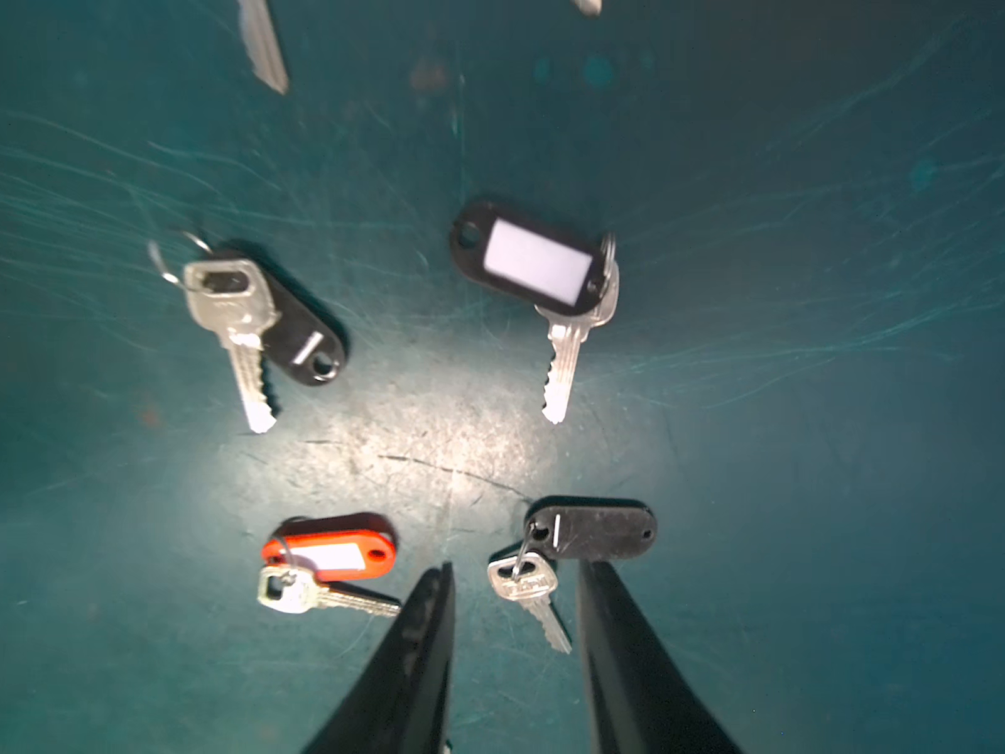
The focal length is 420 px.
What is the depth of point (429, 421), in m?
0.14
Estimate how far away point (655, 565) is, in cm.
16.4
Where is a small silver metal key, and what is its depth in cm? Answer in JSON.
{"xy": [536, 582], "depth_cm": 16.2}
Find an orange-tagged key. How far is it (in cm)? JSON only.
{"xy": [356, 553], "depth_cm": 15.3}
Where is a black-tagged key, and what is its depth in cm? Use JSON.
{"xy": [516, 255], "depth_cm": 12.7}
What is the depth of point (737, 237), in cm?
12.9
